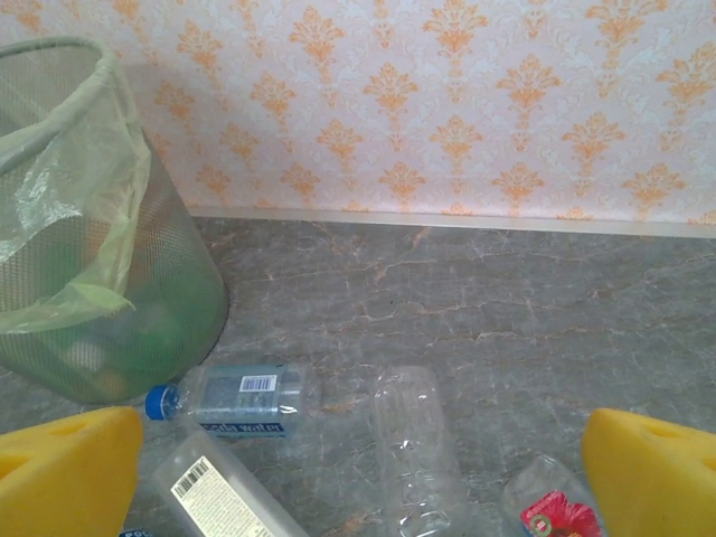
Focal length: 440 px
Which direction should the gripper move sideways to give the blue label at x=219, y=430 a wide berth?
Right.
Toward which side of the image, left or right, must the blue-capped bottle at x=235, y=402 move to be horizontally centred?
Right.
